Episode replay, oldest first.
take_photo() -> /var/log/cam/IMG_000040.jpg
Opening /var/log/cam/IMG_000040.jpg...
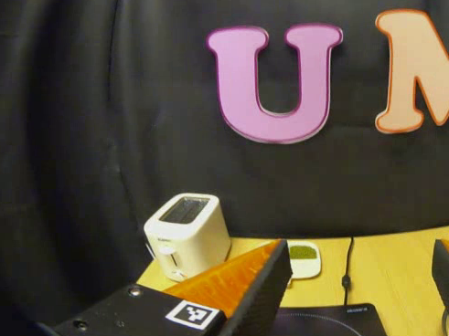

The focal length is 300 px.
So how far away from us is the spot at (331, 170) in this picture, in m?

Roughly 0.644 metres

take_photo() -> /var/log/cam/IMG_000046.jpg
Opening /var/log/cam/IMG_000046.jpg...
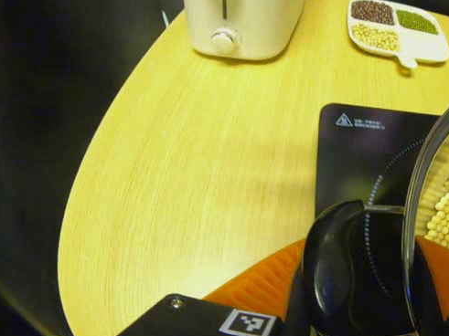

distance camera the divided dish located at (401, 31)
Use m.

Roughly 0.300 metres

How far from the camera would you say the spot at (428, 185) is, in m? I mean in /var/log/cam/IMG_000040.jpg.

Roughly 0.589 metres

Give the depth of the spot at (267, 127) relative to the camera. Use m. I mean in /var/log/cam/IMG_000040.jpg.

Roughly 0.651 metres

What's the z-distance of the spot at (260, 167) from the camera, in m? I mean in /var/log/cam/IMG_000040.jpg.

Roughly 0.698 metres

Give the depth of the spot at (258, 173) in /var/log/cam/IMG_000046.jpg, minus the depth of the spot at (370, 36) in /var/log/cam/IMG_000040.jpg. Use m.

-0.233 metres

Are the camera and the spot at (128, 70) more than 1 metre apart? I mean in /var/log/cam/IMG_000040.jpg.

No

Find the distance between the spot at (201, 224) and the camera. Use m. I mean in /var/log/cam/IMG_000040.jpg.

Roughly 0.608 metres

